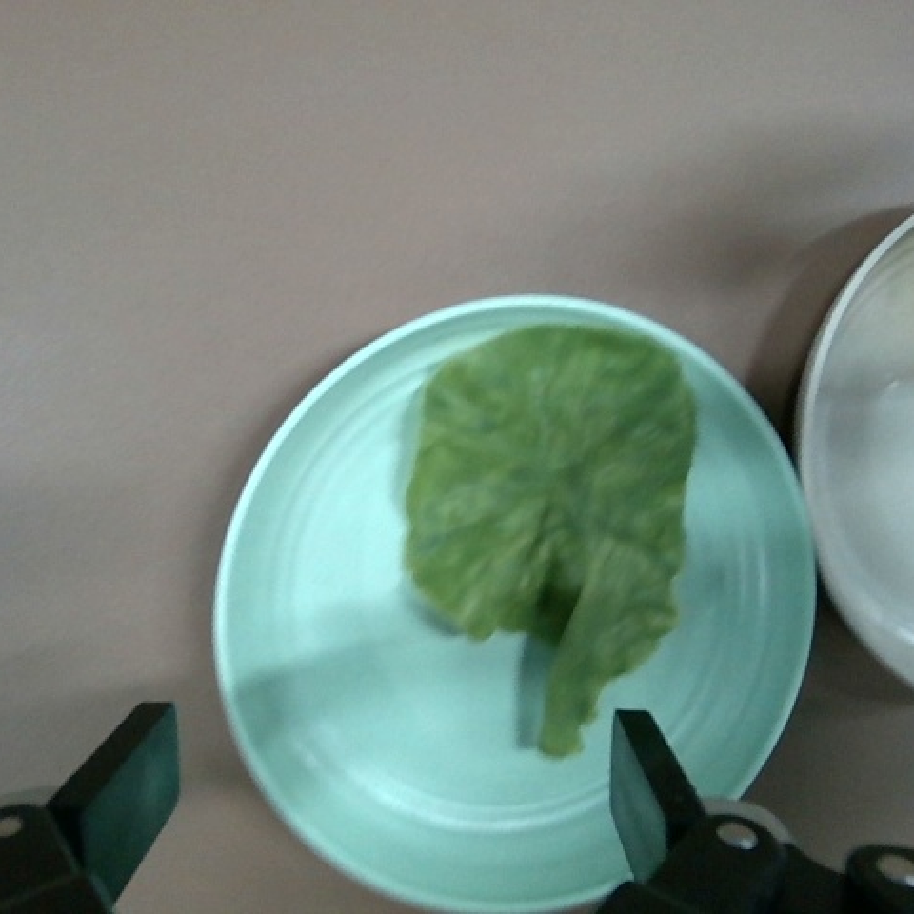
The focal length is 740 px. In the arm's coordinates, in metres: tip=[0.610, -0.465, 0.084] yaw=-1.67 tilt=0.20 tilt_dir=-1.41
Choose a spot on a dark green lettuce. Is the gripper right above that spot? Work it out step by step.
Dark green lettuce: at (551, 496)
Spot straight below the gripper: (364, 647)
Error right in the image ≈ 0.064 m
Error up in the image ≈ 0.048 m
Image right, in the arm's axes = (cos(yaw), sin(yaw)) = (cos(-1.67), sin(-1.67)) = (-0.099, -0.995)
Image up, in the arm's axes = (-sin(yaw), cos(yaw)) = (0.995, -0.099)
Move = error right × image right + error up × image up = 0.064 × (-0.099, -0.995) + 0.048 × (0.995, -0.099) = (0.041, -0.068) m
Goal = tip + move = (0.610, -0.465) + (0.041, -0.068) = (0.651, -0.533) m
Distance to move = √(0.041² + (-0.068)²) = 0.079 m
Lined up (within 0.02 m)? 0.079 ≥ 0.02, so no
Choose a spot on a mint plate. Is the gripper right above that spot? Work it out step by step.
Mint plate: at (324, 631)
Spot straight below the gripper: (364, 647)
Error right in the image ≈ -0.013 m
Error up in the image ≈ 0.007 m
Image right, in the arm's axes = (cos(yaw), sin(yaw)) = (cos(-1.67), sin(-1.67)) = (-0.099, -0.995)
Image up, in the arm's axes = (-sin(yaw), cos(yaw)) = (0.995, -0.099)
Move = error right × image right + error up × image up = -0.013 × (-0.099, -0.995) + 0.007 × (0.995, -0.099) = (0.008, 0.012) m
Goal = tip + move = (0.610, -0.465) + (0.008, 0.012) = (0.618, -0.453) m
Distance to move = √(0.008² + 0.012²) = 0.014 m
Lined up (within 0.02 m)? 0.014 < 0.02, so yes
